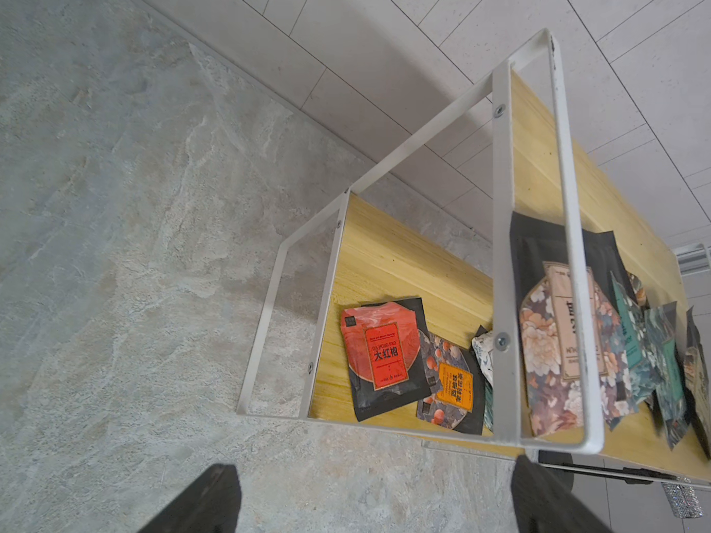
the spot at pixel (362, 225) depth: 13 inches.
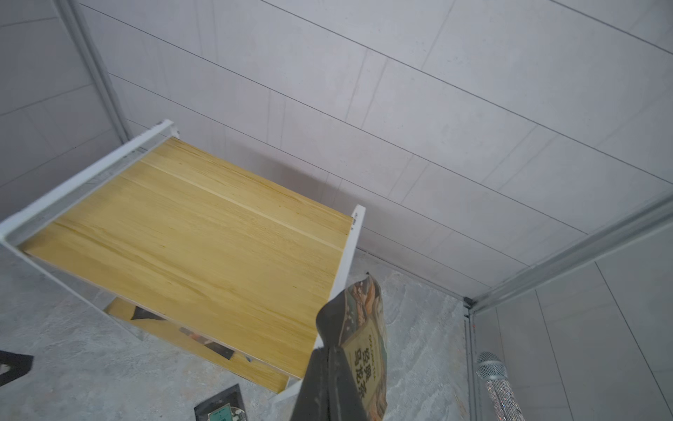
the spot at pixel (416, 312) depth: 26 inches.
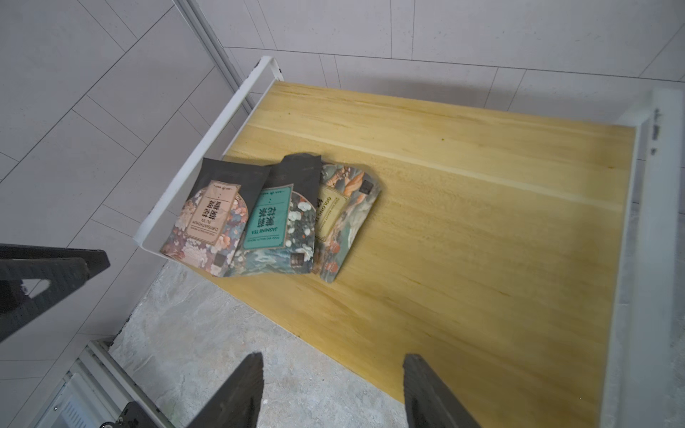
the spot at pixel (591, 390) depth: 4 inches.
